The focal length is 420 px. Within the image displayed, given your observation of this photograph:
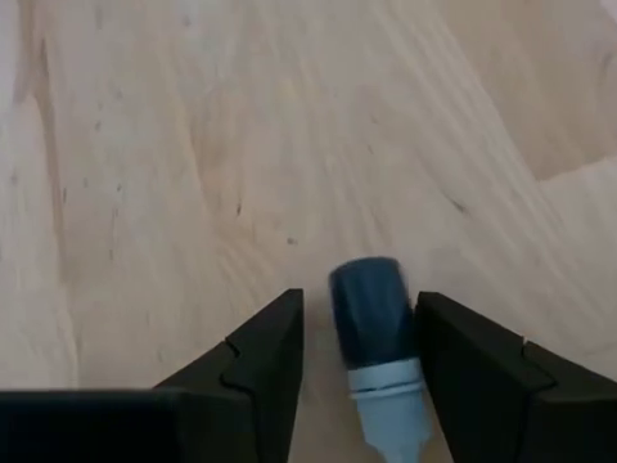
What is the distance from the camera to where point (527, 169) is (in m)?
0.107

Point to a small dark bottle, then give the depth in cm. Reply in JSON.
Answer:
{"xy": [370, 315], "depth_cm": 8.8}

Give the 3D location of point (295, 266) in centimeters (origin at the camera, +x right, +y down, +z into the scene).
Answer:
(-0.3, 0.9, 10.8)

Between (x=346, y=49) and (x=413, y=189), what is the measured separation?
50 mm

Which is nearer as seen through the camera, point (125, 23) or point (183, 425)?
point (183, 425)

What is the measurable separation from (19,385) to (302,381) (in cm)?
7.5

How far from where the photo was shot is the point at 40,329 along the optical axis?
113 millimetres

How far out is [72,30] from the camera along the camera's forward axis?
14.5 centimetres

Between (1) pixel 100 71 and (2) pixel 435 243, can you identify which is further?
(1) pixel 100 71

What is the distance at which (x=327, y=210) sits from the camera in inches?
4.38

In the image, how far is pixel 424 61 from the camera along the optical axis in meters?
0.121

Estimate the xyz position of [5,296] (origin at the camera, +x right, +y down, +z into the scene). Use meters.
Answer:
(-0.084, 0.018, 0.117)

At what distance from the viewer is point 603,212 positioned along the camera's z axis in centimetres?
10.1

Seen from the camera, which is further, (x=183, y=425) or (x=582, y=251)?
(x=582, y=251)

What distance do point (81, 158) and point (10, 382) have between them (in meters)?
0.065

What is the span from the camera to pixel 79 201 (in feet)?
0.404

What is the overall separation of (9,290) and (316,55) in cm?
11.2

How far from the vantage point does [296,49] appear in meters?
0.129
